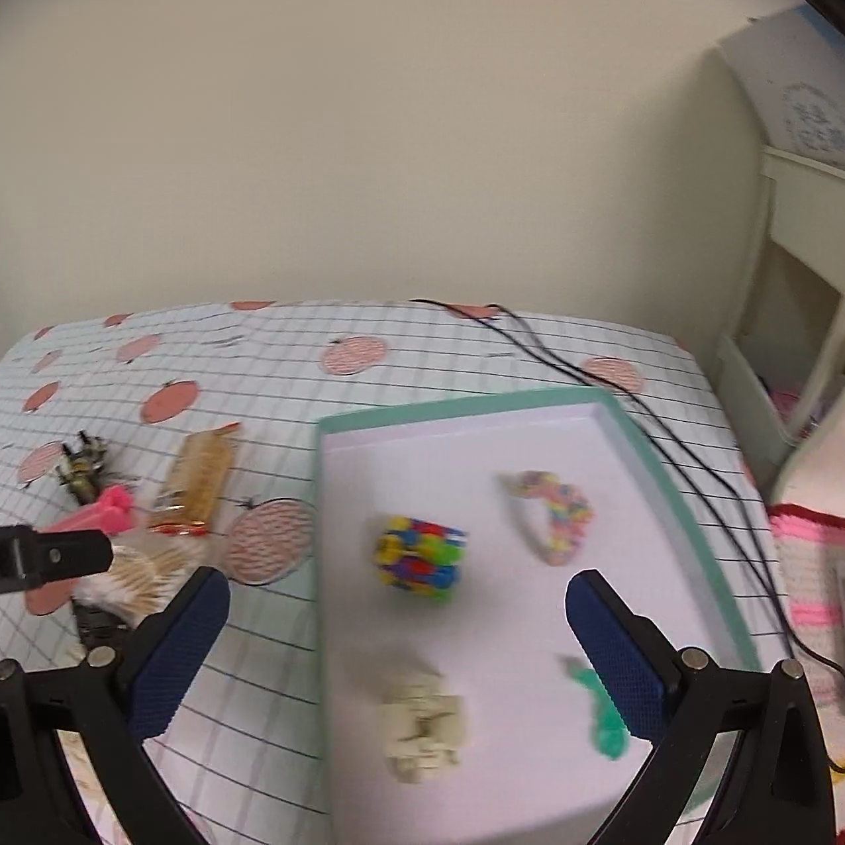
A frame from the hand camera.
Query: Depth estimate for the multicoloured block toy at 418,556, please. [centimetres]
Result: 20.1
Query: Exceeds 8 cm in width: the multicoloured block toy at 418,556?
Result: No.
